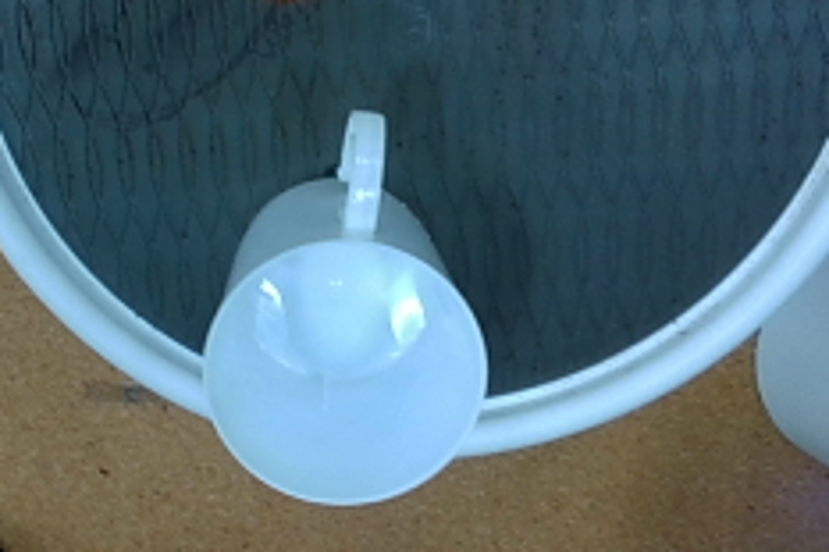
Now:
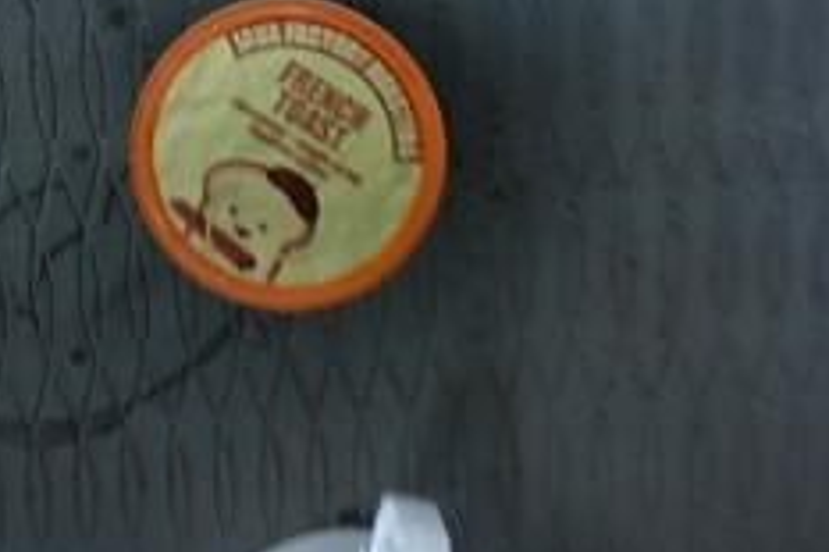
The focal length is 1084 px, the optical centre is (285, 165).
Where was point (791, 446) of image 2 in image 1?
[624, 110]
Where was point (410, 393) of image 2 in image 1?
[371, 84]
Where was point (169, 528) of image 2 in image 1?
[214, 185]
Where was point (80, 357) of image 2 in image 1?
[149, 69]
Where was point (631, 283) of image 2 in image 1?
[514, 2]
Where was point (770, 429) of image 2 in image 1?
[609, 98]
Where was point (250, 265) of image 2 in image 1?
out of view
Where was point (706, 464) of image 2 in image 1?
[567, 125]
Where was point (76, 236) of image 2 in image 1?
out of view
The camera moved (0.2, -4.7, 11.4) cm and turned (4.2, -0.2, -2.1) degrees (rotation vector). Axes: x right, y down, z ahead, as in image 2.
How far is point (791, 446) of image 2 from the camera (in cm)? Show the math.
Match in image 1: (624, 110)
Lens distortion: small
With the camera's turn undone = (624, 110) rotated by (-4.2, 0.2, 2.1) degrees = (628, 202)
Parallax in y = 202 − 446 = -244 px
Pixels from centre = 202 − 165 = 37 px
Depth = (focal length × move down − pixels from centre × move ahead) / parallax = (1084 × (-4.7) − 37 × 11.4) / (-244) = (-5094.8 − 421.8) / (-244) = -5516.6 / (-244) = 22.6 cm
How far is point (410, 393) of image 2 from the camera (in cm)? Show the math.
Match in image 1: (371, 84)
Lens distortion: small
With the camera's turn undone = (371, 84) rotated by (-4.2, 0.2, 2.1) degrees = (376, 167)
Parallax in y = 167 − 393 = -226 px
Pixels from centre = 167 − 165 = 2 px
Depth = (focal length × move down − pixels from centre × move ahead) / parallax = (1084 × (-4.7) − 2 × 11.4) / (-226) = (-5094.8 − 22.8) / (-226) = -5117.6 / (-226) = 22.6 cm
